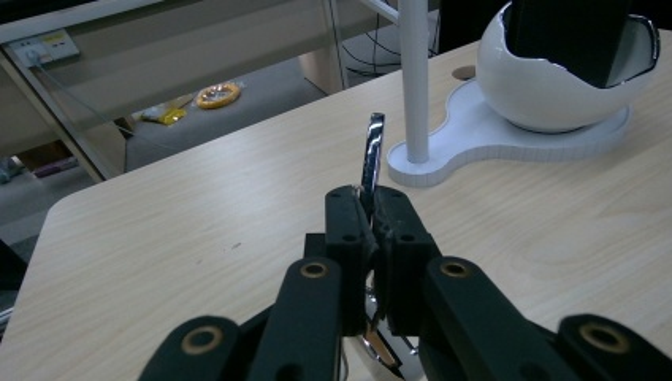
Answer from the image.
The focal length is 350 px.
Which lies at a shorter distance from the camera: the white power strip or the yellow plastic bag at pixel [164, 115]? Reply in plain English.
Weighing the white power strip against the yellow plastic bag at pixel [164, 115] for camera distance, the nearer is the white power strip.
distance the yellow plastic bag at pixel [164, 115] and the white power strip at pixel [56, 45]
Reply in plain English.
The actual distance between the yellow plastic bag at pixel [164, 115] and the white power strip at pixel [56, 45] is close to 0.957 meters.
